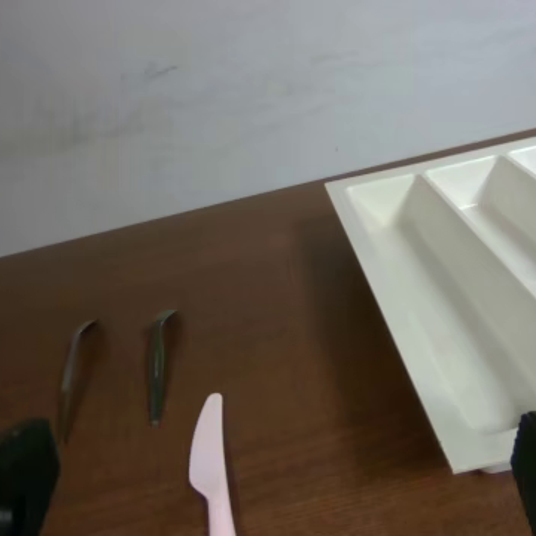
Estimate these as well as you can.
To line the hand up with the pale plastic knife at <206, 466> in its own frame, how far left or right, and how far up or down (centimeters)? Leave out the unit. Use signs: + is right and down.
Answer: (-4.9, 16.2)
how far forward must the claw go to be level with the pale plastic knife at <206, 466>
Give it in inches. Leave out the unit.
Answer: 5.4
